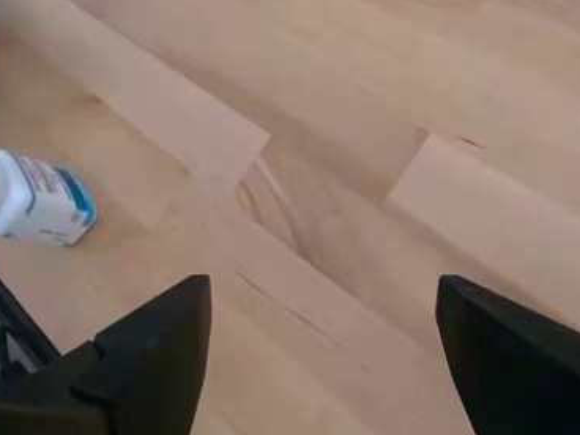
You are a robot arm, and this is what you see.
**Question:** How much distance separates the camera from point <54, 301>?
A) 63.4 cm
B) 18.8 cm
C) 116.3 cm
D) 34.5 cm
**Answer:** D

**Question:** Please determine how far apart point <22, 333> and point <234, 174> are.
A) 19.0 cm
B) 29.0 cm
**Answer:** A

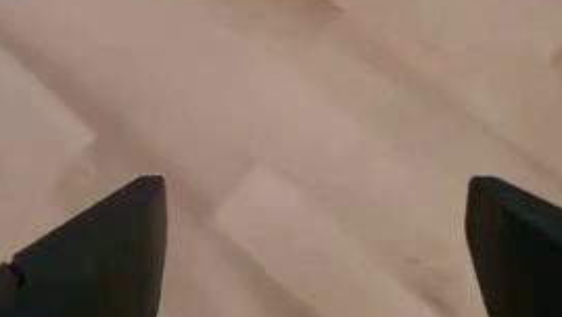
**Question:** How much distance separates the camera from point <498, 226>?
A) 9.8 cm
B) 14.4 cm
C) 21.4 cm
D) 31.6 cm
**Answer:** A

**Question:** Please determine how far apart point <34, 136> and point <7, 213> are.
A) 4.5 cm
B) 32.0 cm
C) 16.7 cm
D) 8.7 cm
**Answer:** A

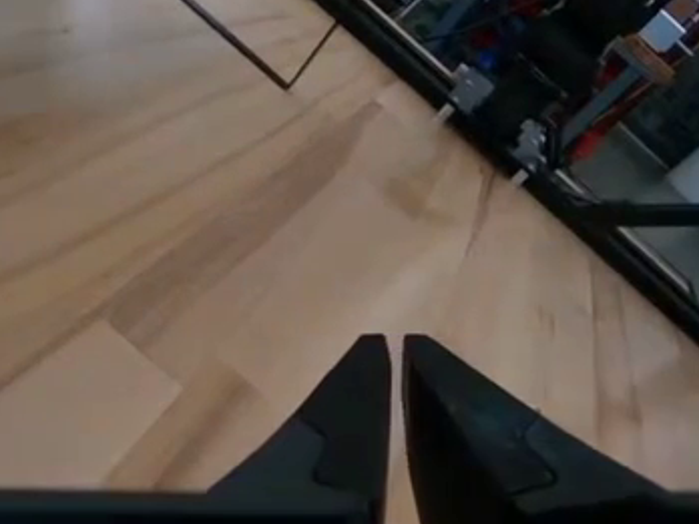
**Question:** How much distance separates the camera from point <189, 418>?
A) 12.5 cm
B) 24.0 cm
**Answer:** B

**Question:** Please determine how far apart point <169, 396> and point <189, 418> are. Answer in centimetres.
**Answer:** 1.1 cm

